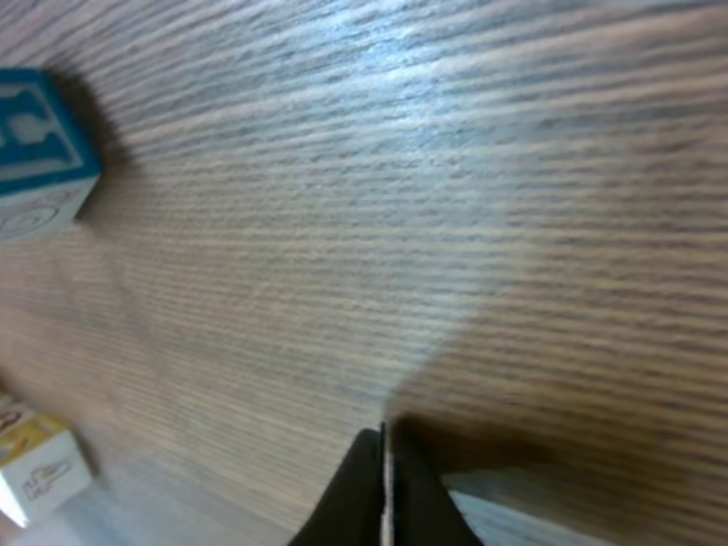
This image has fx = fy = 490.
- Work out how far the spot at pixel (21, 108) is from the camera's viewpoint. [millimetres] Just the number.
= 115
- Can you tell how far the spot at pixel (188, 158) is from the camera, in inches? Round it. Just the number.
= 4
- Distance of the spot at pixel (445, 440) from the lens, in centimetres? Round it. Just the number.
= 9
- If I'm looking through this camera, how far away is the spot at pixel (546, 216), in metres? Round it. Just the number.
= 0.06
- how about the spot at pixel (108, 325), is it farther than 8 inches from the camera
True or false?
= False
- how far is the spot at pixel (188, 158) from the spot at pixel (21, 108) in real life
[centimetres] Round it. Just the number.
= 5
